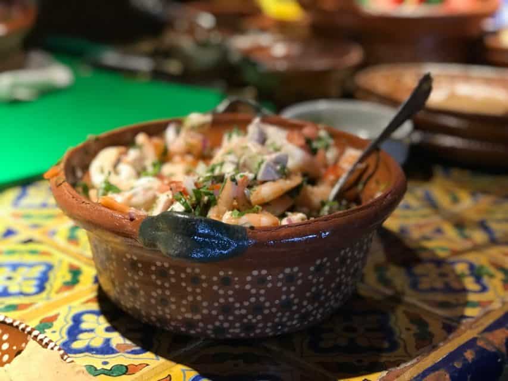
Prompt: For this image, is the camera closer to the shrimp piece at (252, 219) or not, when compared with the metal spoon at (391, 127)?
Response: yep

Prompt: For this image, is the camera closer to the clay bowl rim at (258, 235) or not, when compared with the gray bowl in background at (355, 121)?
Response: yep

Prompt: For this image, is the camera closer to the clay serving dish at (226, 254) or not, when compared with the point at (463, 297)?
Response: yep

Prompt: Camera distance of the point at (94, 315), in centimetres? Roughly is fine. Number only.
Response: 63

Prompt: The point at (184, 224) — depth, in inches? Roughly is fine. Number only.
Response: 21

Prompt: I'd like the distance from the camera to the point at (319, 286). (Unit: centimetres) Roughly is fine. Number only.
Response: 58

